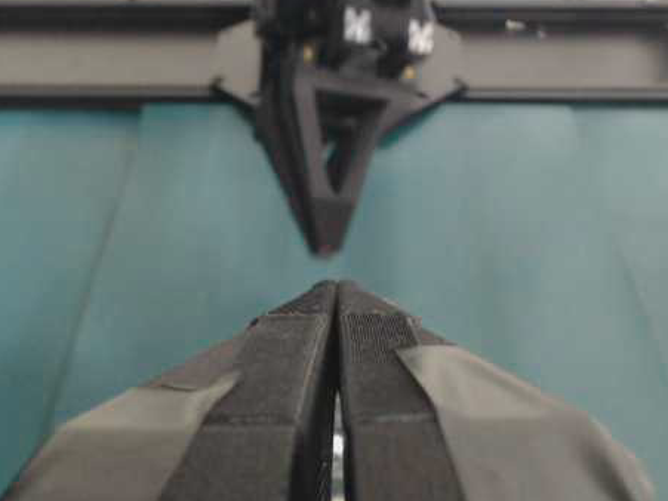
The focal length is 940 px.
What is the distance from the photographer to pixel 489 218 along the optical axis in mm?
595

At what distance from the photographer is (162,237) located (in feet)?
1.940

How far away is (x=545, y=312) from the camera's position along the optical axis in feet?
1.716

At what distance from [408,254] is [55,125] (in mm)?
313

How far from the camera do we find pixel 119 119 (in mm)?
730

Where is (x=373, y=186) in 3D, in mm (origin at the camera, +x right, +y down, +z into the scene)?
(27, -43, 628)

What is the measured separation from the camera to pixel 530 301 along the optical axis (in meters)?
0.530

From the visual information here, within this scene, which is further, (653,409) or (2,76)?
(2,76)

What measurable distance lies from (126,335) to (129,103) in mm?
271

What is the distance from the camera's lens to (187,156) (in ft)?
2.196

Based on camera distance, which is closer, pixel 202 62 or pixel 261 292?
pixel 261 292

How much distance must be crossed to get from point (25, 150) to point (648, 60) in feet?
1.614

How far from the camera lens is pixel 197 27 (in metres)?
0.837

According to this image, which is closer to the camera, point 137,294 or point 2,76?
point 137,294

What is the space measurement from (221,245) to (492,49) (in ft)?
1.065

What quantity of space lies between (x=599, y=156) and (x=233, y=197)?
0.843 feet

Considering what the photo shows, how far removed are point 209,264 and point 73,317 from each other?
0.084 metres

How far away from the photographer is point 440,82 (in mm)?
715

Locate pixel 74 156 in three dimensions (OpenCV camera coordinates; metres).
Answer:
(-0.187, -0.068, 0.686)

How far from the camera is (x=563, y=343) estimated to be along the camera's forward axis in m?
0.503

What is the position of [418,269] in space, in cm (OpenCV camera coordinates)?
(5.0, 1.1, 55.6)
